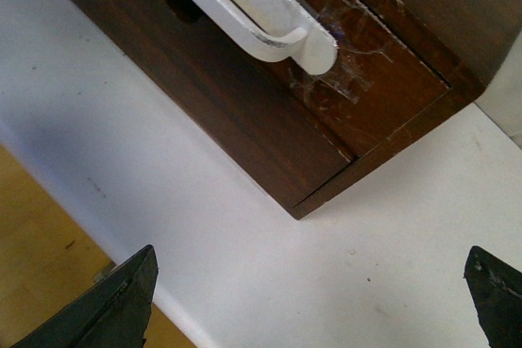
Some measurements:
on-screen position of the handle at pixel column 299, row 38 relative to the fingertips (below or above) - Above.
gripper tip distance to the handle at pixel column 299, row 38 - 14cm.
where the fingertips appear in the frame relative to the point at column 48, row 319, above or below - Above.
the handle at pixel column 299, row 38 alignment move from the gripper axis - Right 1cm and up 3cm.
